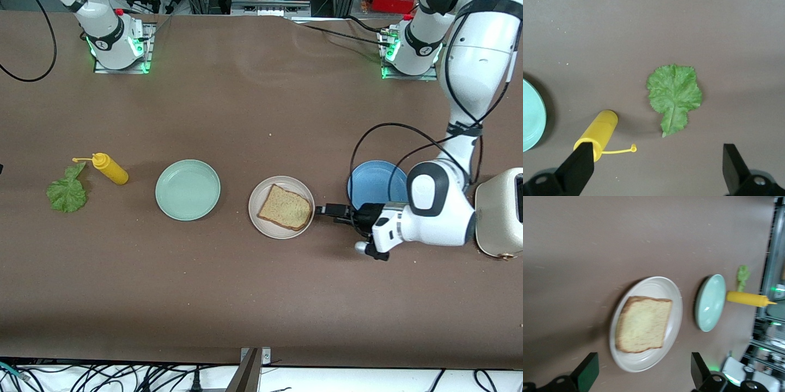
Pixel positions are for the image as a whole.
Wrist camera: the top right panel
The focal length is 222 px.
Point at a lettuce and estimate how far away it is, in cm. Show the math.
Position in the image: (675, 95)
Opposite edges: (664, 65), (686, 124)
Apparent size = sqrt((686 - 664)**2 + (124 - 65)**2) = 63 px
Physical size ~ 14.6 cm
Distance = focal length * physical size / apparent size = 222 * 14.6 / 63 = 51.4 cm
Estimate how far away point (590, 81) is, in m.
0.49
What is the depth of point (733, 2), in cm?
46.0
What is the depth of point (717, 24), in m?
0.47
